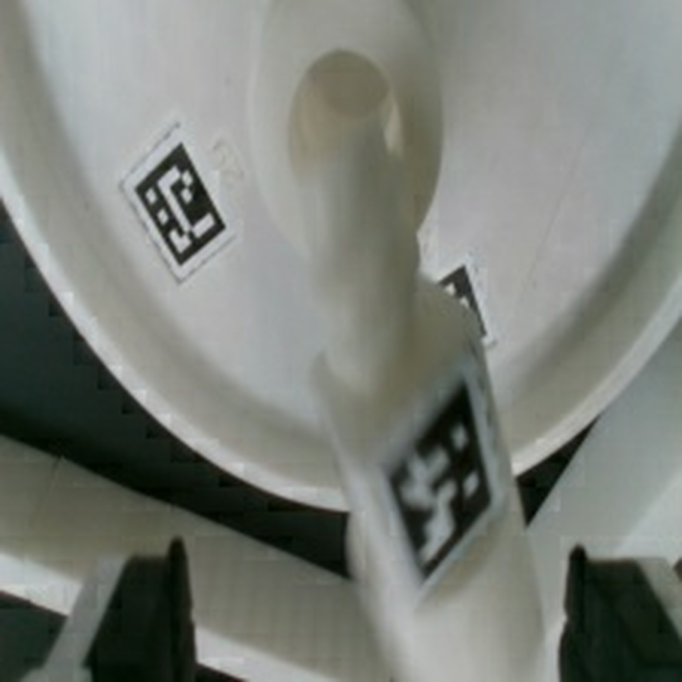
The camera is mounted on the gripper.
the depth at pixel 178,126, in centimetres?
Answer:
Depth: 13.7 centimetres.
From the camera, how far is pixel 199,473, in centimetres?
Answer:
Depth: 21.9 centimetres.
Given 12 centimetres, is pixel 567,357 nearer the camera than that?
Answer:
No.
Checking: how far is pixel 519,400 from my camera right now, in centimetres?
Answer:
17.2 centimetres.
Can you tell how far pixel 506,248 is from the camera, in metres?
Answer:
That's 0.145 metres.
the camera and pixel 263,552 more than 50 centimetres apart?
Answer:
No.
